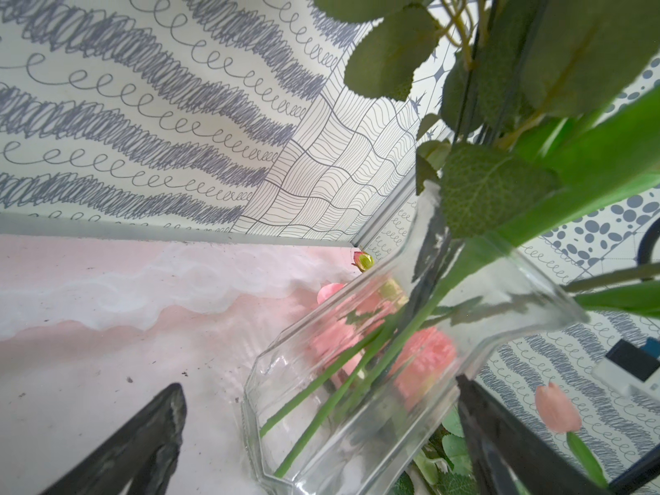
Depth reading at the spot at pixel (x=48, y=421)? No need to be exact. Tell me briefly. Approximately 12 cm.
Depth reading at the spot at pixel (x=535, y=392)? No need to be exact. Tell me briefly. Approximately 54 cm.
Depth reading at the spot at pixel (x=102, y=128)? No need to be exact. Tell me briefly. Approximately 19 cm.
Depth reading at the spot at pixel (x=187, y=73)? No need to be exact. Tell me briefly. Approximately 20 cm.
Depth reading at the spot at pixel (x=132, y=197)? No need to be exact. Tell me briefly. Approximately 24 cm.
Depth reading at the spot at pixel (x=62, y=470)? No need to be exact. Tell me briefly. Approximately 12 cm.
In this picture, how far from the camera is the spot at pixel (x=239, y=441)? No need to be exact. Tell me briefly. 17 cm.
